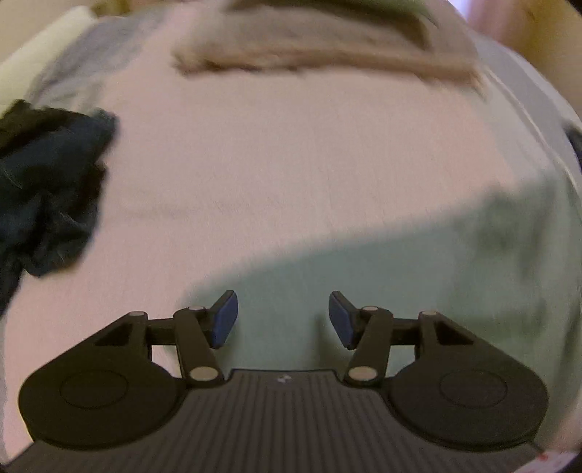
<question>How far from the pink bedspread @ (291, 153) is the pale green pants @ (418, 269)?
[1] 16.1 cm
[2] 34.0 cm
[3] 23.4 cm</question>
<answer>3</answer>
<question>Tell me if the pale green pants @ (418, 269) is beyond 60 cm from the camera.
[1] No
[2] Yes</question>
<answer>1</answer>
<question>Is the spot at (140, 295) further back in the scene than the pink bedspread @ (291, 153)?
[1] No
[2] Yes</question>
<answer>1</answer>
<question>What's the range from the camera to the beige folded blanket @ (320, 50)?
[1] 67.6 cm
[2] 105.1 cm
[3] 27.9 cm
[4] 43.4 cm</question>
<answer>4</answer>
